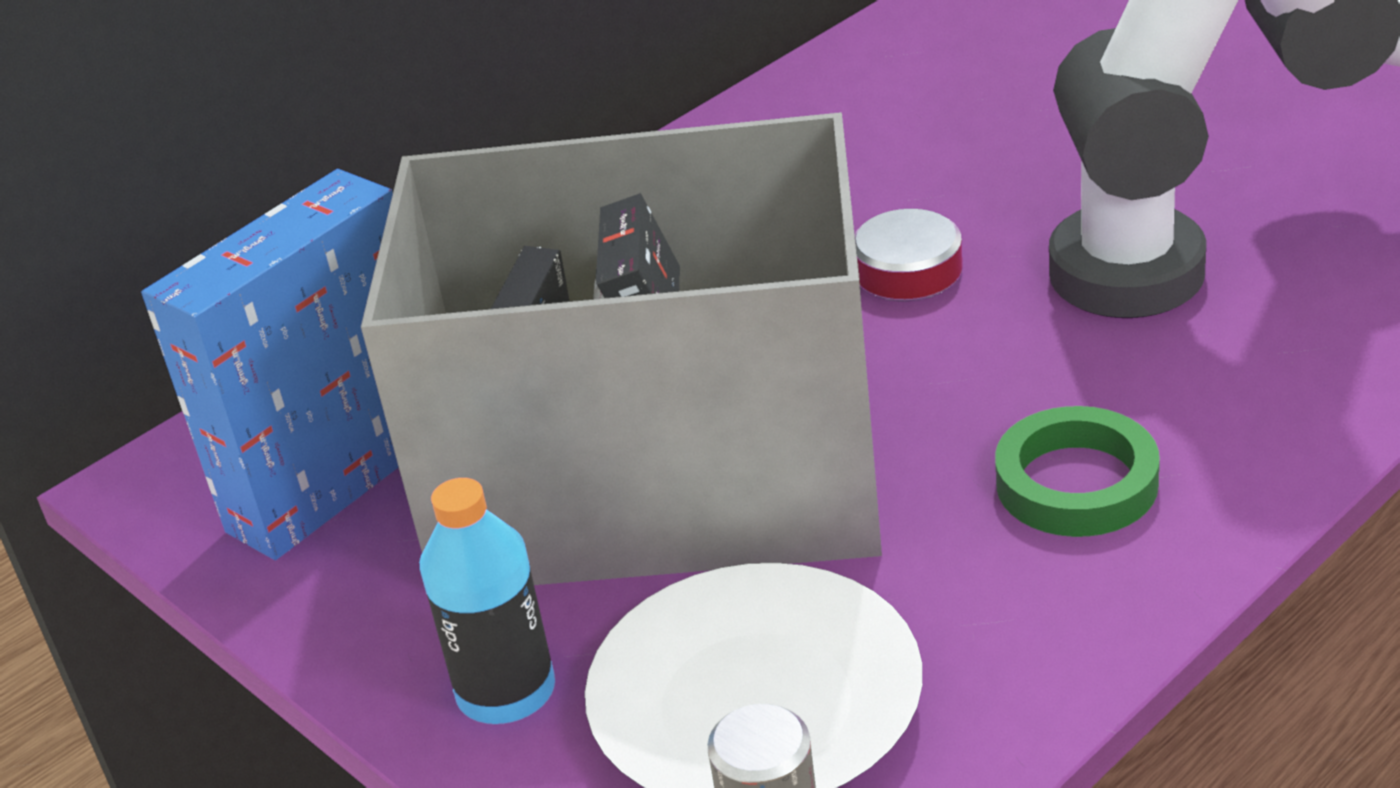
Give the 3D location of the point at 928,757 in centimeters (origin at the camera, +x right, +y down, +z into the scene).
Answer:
(13.4, 21.3, 117.1)

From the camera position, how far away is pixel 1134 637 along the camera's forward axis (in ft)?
4.03

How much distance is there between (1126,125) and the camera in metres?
1.39

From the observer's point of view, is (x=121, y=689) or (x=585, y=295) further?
(x=121, y=689)

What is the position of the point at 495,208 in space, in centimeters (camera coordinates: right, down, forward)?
(-14.1, -12.8, 138.0)

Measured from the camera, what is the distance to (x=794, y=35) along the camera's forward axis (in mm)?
1997

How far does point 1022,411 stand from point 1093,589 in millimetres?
188

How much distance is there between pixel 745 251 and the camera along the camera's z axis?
4.594 feet

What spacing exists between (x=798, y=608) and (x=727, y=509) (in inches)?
3.12

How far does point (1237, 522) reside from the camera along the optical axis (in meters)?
1.30

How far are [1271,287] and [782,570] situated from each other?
0.47 meters

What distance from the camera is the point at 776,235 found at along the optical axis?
139.2 cm

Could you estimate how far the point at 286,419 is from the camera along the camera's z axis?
1345mm

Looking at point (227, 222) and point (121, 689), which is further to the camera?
point (121, 689)

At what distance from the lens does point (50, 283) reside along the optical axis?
150.4 cm

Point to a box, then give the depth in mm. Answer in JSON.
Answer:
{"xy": [633, 252], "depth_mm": 1240}

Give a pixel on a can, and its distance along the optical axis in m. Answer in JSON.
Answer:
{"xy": [908, 255], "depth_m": 1.525}

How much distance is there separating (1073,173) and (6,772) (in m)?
1.29

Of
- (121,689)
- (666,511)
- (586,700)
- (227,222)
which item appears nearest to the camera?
(586,700)
